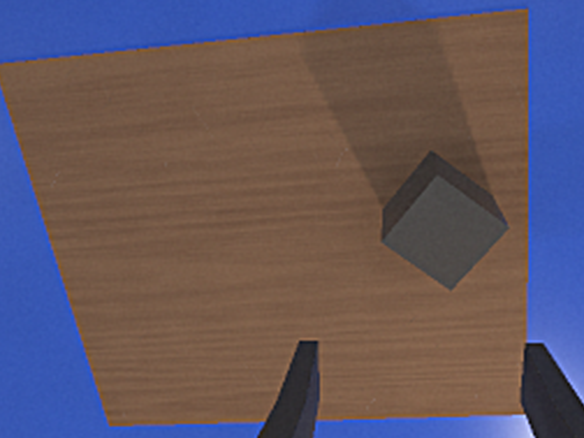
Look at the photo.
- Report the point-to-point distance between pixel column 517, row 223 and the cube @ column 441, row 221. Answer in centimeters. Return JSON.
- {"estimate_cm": 6.6}
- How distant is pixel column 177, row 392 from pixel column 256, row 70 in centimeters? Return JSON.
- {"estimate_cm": 22.1}
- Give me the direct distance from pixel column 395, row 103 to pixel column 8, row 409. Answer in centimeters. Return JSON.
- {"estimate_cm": 34.1}
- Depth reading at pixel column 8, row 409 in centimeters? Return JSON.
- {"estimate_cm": 38.9}
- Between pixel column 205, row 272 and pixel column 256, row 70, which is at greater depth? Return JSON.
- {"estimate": "pixel column 205, row 272"}
